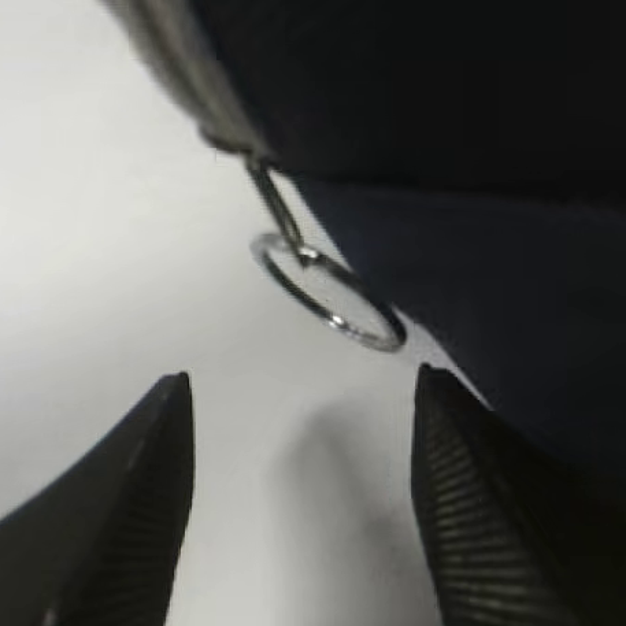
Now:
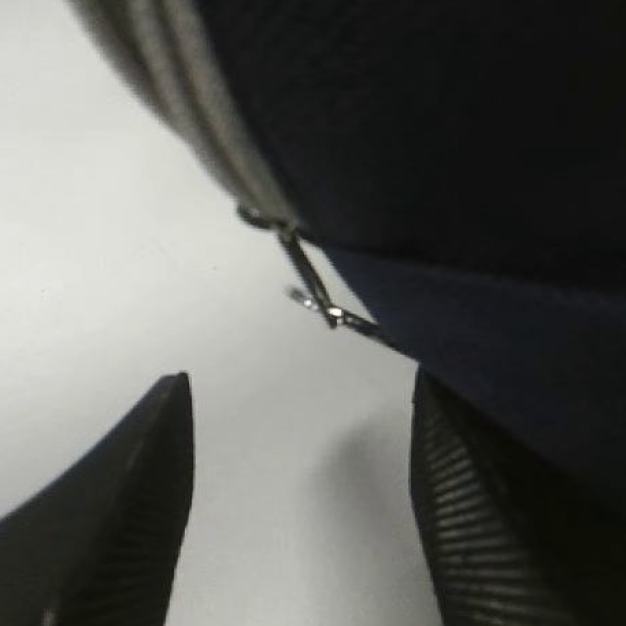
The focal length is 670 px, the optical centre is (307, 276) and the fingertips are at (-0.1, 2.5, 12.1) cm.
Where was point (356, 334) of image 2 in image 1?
[332, 279]
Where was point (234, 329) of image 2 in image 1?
[208, 272]
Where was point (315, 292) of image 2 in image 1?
[285, 229]
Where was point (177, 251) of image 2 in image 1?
[153, 187]
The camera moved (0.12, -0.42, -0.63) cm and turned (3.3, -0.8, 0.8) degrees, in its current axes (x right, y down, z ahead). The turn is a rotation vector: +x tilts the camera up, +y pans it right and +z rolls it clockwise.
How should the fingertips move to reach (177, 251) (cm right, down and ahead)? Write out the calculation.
In image 1: (153, 187)
Lens distortion: too large to triangulate
Depth ≈ 22.4 cm
Right of the camera = (x - centre x) * depth / focal length = (177 - 307) * 22.4 / 670 = -4.3 cm
Down from the camera = (y - centre y) * depth / focal length = (251 - 276) * 22.4 / 670 = -0.8 cm
From the fingertips = (right, down, depth) - fingertips = (-4.3, -0.8, 22.4) - (-0.1, 2.5, 12.1) = (-4.2, -3.3, 10.3) cm
Would the fingertips close on that exact spot? no
